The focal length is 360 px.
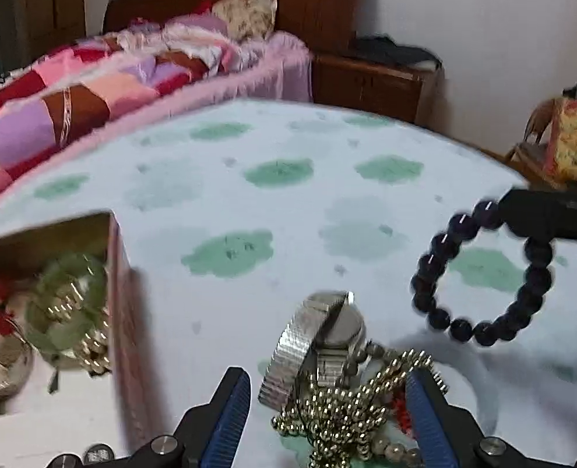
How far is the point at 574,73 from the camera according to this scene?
121.5 centimetres

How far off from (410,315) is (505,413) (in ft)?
0.269

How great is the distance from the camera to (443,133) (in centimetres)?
178.7

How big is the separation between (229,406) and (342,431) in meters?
0.068

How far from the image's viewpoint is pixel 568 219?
0.095 metres

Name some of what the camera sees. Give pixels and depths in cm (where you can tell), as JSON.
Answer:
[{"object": "counter", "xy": [264, 185], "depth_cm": 31.9}, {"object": "green bangle", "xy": [72, 301]}, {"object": "silver watch", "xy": [317, 348], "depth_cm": 17.8}, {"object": "open tin box", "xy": [122, 290]}, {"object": "dark bead bracelet", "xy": [483, 278]}, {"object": "bed", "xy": [90, 103], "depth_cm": 84.9}]

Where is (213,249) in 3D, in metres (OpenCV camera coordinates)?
(-0.053, 0.010, 0.253)

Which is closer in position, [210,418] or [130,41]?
[210,418]

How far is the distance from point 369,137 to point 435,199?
0.132 meters

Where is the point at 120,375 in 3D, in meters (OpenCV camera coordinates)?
(-0.069, 0.054, 0.125)

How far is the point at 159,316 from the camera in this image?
20.4 cm

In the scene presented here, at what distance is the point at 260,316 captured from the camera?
0.204 m

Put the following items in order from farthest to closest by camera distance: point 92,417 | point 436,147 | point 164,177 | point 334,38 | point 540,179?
point 334,38 > point 540,179 > point 436,147 > point 164,177 > point 92,417

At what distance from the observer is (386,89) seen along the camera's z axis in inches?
57.37

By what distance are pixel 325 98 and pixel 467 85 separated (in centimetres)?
73.9

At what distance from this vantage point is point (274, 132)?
0.404 m

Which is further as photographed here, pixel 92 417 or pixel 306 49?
pixel 306 49

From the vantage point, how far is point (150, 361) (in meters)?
0.177
